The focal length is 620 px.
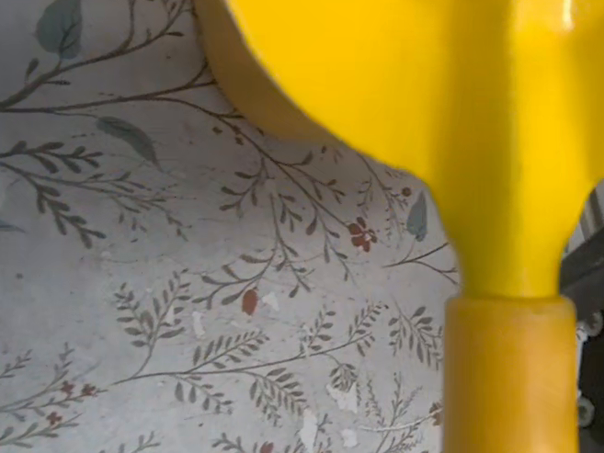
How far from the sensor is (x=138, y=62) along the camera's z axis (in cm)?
28.9

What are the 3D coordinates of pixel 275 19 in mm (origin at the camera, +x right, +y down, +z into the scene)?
(-2, -22, 76)

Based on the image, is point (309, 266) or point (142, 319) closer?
point (142, 319)

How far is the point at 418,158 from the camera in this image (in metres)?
0.08

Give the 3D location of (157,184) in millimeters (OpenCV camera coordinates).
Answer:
(-52, -15, 279)

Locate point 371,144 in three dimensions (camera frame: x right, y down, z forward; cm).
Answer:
(0.9, -0.9, 7.7)

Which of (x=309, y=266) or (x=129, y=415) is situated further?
(x=309, y=266)

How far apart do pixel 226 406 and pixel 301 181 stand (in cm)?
10.8

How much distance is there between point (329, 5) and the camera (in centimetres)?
7.6

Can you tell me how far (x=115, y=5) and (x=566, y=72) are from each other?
0.814 ft

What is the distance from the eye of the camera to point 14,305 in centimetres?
23.8

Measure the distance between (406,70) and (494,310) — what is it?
0.03 meters

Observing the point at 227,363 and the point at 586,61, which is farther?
the point at 227,363

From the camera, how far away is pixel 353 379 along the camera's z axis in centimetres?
30.9

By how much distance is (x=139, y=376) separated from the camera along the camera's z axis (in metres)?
0.25

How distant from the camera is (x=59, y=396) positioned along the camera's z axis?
23.7 centimetres

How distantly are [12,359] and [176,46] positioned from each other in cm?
13.8

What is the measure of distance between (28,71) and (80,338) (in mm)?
91

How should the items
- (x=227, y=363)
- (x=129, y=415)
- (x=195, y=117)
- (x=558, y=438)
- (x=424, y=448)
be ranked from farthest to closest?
(x=424, y=448)
(x=195, y=117)
(x=227, y=363)
(x=129, y=415)
(x=558, y=438)

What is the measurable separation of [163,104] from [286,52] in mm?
223

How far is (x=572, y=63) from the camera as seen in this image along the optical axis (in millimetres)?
73

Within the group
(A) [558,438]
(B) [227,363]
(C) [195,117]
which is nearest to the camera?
(A) [558,438]

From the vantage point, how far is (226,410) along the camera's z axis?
0.880ft
